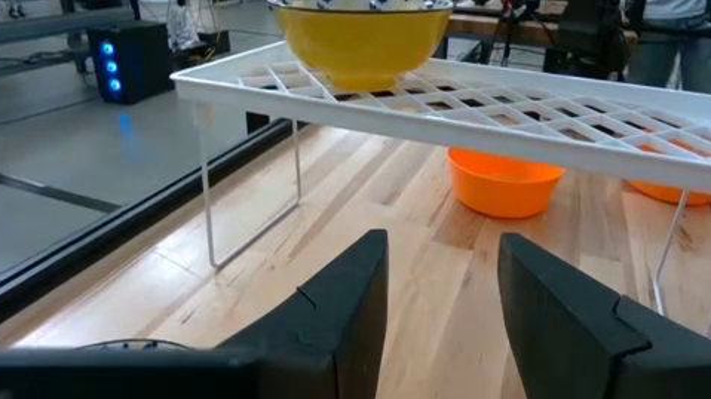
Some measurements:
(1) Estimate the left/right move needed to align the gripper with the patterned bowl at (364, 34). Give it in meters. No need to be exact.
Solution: Lining my fingers up with the patterned bowl at (364, 34) takes a sideways move of 0.04 m left.
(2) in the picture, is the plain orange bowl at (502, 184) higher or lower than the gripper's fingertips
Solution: The plain orange bowl at (502, 184) is higher in the picture.
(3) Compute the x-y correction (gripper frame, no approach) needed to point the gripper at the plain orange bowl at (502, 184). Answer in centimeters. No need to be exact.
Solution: The in-plane displacement from the gripper axis to the plain orange bowl at (502, 184) amounts to 7 cm right and 10 cm down.
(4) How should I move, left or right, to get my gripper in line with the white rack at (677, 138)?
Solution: With the gripper as reference, the white rack at (677, 138) sits to the right.
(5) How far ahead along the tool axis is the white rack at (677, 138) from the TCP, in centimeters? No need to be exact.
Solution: For the fingertips to be even with the white rack at (677, 138), the arm must advance 17 cm.
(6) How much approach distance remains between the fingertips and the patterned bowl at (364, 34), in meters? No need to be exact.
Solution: The along-axis distance from the fingertips to the patterned bowl at (364, 34) works out to 0.19 m.
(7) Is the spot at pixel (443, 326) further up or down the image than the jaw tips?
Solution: The spot at pixel (443, 326) is further down in the image.
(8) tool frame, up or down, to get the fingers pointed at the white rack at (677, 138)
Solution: In gripper coordinates, the vertical direction toward the white rack at (677, 138) is down.
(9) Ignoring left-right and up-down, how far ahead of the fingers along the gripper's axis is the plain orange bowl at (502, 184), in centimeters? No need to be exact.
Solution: Projected onto the approach axis, the distance from the fingertips to the plain orange bowl at (502, 184) comes to 31 cm.
